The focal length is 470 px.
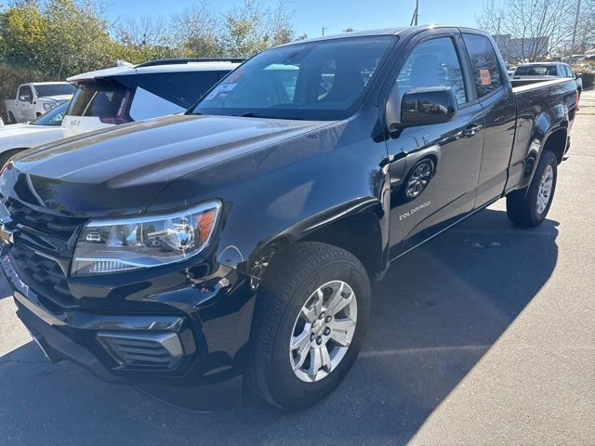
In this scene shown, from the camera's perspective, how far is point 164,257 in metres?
1.81

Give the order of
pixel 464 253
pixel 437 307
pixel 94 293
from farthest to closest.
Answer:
pixel 464 253 > pixel 437 307 > pixel 94 293

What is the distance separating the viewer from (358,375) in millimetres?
2709

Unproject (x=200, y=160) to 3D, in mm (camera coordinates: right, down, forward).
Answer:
(-430, -278, 2072)

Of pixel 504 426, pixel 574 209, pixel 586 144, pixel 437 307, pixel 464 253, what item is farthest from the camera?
pixel 586 144

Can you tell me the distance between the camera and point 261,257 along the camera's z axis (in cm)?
195

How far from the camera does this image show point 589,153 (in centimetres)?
947

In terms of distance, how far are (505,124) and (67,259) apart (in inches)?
132

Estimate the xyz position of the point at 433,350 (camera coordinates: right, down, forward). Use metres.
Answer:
(0.85, 0.80, 2.92)

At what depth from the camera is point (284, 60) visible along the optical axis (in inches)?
139

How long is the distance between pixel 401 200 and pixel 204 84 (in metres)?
3.49

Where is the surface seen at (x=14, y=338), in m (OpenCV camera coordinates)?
(-1.96, 0.80, 3.24)

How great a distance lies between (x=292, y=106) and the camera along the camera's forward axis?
298 cm

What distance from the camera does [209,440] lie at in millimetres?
2270

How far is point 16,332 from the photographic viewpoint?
333cm

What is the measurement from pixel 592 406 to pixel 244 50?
835 inches

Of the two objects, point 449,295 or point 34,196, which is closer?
point 34,196

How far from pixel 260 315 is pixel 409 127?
4.79ft

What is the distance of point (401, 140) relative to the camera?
2709mm

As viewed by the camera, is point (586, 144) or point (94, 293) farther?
point (586, 144)

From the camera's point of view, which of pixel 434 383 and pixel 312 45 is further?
pixel 312 45

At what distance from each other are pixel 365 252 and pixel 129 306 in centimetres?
138

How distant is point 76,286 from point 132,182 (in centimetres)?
47
